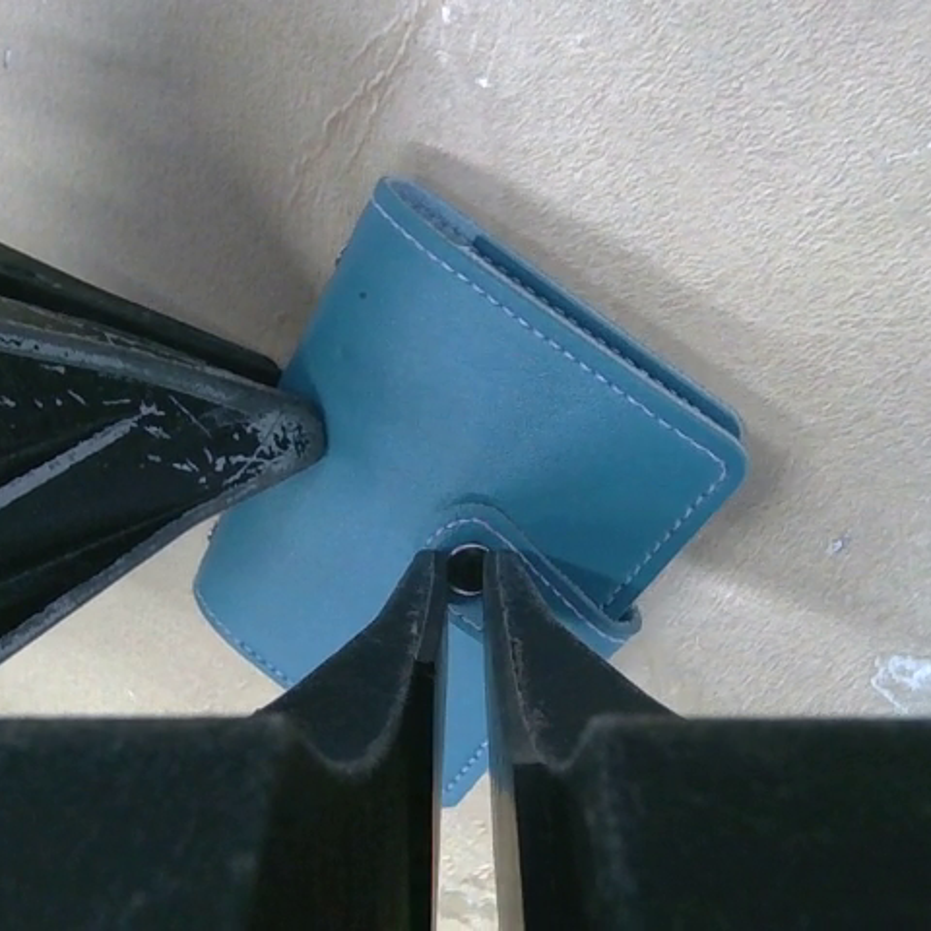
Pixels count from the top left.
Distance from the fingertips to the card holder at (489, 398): 0.030m.
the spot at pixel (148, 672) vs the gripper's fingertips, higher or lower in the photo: Lower.
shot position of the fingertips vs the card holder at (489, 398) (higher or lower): Lower.
